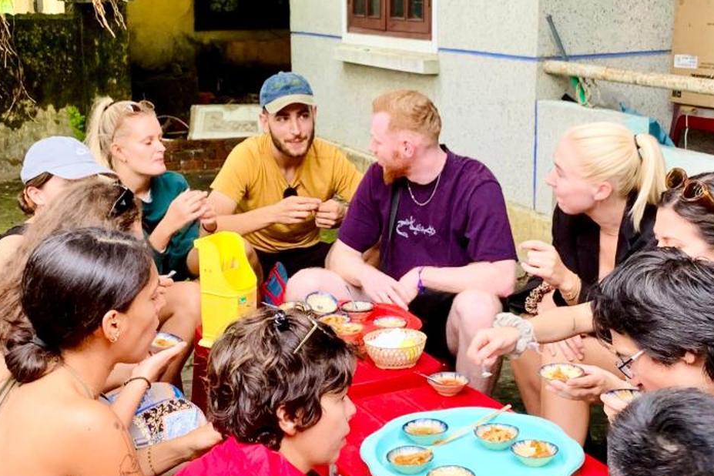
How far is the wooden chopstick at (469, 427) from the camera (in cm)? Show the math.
Edge pixels: (436, 445), (511, 405)
True span: about 21.6 cm
Span in pixels = sqrt((511 - 436)^2 + (445 - 405)^2) = 85 px
Focal length: about 1070 px
Depth = focal length * true span / span in pixels = 1070 * 21.6 / 85 = 271.9 cm
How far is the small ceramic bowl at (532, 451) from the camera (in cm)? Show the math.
Edge pixels: (512, 451), (558, 451)
True span: about 10.9 cm
Span in pixels = 558 - 512 = 46 px
Depth = focal length * true span / span in pixels = 1070 * 10.9 / 46 = 253.5 cm
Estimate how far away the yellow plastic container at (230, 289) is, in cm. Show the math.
Edge pixels: (206, 235), (212, 346)
True span: about 33.9 cm
Span in pixels = sqrt((212 - 206)^2 + (346 - 235)^2) = 111 px
Depth = focal length * true span / span in pixels = 1070 * 33.9 / 111 = 326.8 cm
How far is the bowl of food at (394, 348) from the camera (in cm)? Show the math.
Edge pixels: (363, 345), (425, 345)
True span: about 18.3 cm
Span in pixels = 425 - 363 = 62 px
Depth = focal length * true span / span in pixels = 1070 * 18.3 / 62 = 315.8 cm
